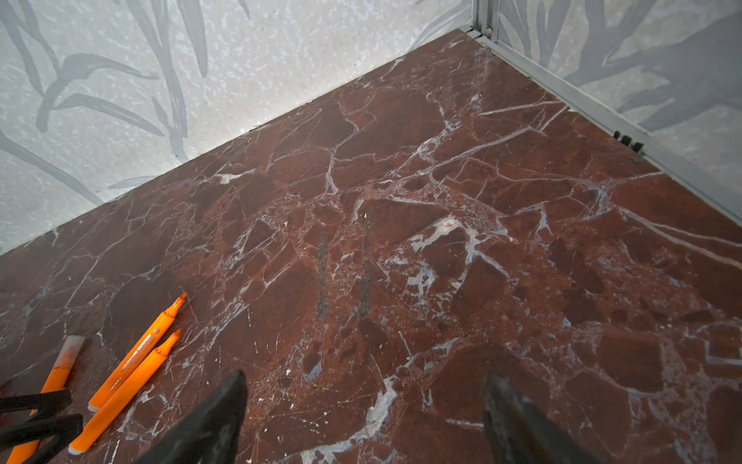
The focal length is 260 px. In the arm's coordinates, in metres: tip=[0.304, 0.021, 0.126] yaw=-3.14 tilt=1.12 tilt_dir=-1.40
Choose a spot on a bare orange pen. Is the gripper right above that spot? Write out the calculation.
Bare orange pen: at (65, 364)
Spot straight below the gripper: (411, 408)
Offset right in the image ≈ -0.390 m
Offset up in the image ≈ 0.051 m
Image right, in the arm's axes = (cos(yaw), sin(yaw)) = (cos(-3.14), sin(-3.14)) = (-1.000, -0.002)
Image up, in the arm's axes = (-sin(yaw), cos(yaw)) = (0.002, -1.000)
Move = offset right · image right + offset up · image up = -0.390 · (-1.000, -0.002) + 0.051 · (0.002, -1.000) = (0.390, -0.050) m
Goal = tip + move = (0.304, 0.021) + (0.390, -0.050) = (0.694, -0.029) m
Length of the move = √(0.390² + (-0.050)²) = 0.393 m
Lined up (within 0.02 m)? 0.393 ≥ 0.02, so no
